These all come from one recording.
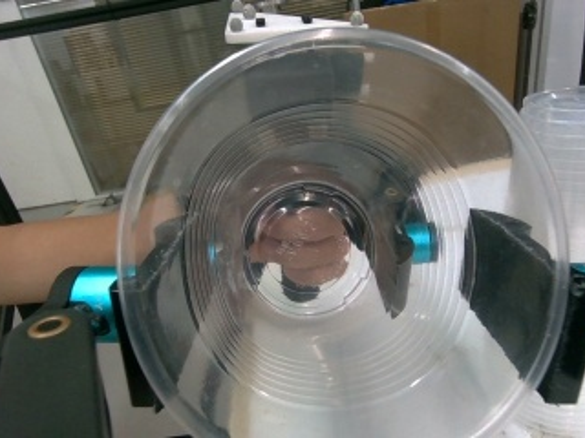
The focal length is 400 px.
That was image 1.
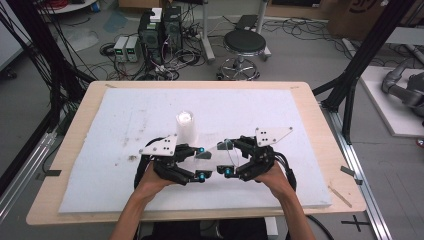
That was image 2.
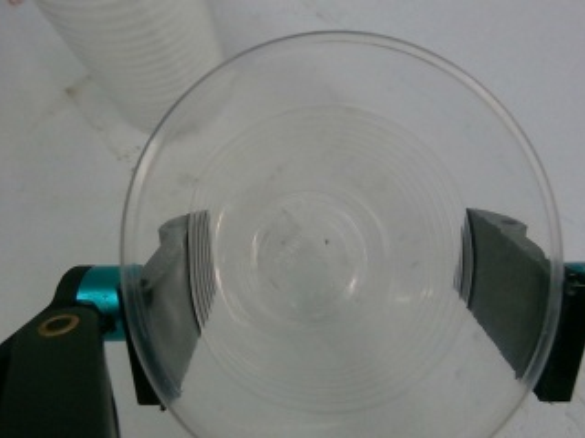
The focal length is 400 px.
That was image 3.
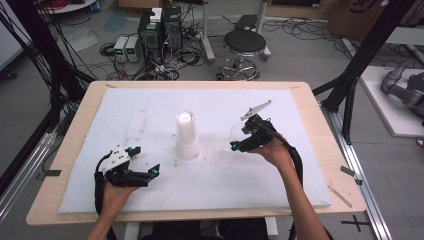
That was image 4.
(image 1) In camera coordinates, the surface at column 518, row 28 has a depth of 1.84 meters.
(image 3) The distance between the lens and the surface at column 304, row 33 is 0.25 meters.
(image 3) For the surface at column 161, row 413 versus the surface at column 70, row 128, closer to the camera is the surface at column 161, row 413.
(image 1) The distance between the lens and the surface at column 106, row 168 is 2.67 meters.
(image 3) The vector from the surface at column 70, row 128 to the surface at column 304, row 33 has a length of 0.15 meters.
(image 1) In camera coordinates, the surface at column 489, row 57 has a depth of 1.89 meters.
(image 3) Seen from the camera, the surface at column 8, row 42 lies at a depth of 0.25 meters.
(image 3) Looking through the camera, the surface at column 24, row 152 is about 0.23 meters away.
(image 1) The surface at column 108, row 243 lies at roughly 0.39 meters from the camera.
